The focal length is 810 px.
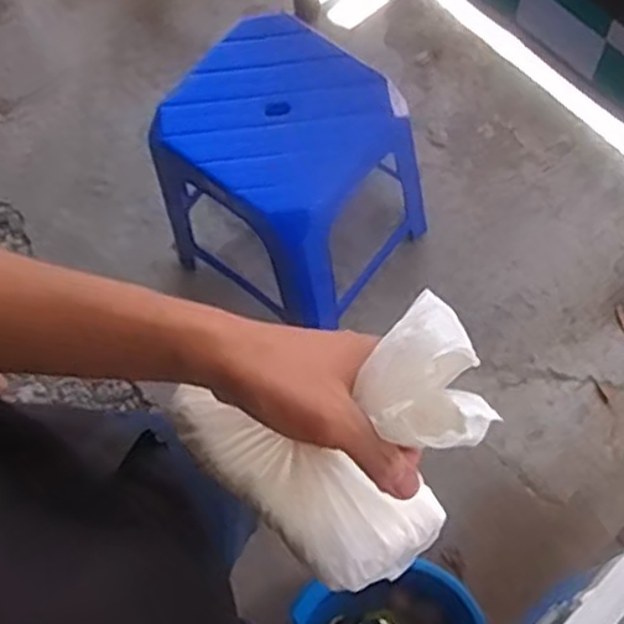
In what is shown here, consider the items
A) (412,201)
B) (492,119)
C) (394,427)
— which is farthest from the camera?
(492,119)

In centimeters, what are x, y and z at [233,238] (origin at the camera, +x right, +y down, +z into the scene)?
(-14.3, -13.9, 154.9)

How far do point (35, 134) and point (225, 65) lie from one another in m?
0.646

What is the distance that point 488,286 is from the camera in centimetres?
150.0

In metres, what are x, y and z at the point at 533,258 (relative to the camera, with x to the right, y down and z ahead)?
(0.418, -0.102, 1.494)

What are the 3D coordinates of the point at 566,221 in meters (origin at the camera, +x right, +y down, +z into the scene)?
(0.486, -0.174, 1.500)

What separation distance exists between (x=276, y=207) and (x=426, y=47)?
72.4 centimetres

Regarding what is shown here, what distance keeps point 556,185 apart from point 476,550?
27.38 inches

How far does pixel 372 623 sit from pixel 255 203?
641mm

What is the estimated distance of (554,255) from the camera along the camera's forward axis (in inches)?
58.57

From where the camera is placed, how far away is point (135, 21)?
1.720 meters

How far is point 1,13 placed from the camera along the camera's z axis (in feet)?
5.708

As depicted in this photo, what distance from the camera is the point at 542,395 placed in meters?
1.422

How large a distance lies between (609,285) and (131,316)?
1220 mm

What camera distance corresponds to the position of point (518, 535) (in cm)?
131.5

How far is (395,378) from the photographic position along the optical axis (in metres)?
0.416

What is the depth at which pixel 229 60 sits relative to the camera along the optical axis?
1.144 meters

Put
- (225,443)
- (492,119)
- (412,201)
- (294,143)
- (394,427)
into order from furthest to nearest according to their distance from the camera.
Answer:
(492,119) → (412,201) → (294,143) → (225,443) → (394,427)

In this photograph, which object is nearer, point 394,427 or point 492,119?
point 394,427

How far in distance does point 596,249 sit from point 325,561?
44.60 inches

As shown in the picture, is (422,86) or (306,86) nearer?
(306,86)

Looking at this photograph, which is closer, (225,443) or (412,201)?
(225,443)

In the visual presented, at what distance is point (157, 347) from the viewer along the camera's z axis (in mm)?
418
